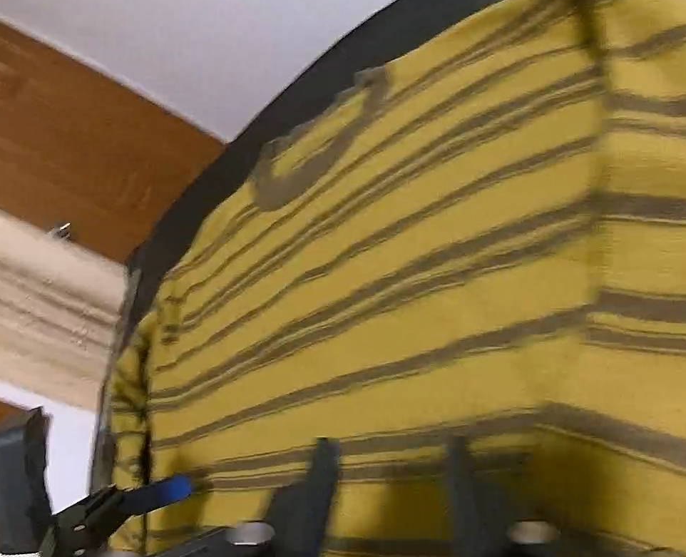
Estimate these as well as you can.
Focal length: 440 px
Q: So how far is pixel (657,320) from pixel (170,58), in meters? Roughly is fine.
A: 1.96 m
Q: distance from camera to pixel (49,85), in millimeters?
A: 1434 mm
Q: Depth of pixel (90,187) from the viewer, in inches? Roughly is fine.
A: 60 in
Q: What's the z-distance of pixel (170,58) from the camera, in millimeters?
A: 1607 mm
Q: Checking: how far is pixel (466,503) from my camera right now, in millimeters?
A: 81 mm
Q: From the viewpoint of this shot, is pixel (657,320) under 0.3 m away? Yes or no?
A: yes
